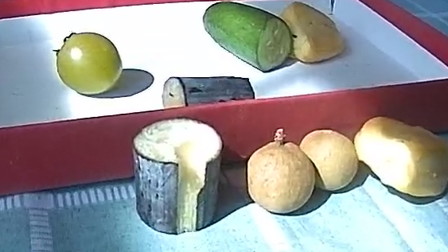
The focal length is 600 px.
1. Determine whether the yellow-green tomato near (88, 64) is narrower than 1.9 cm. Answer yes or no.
no
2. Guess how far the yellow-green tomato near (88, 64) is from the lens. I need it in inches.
Maybe 12.2 in.
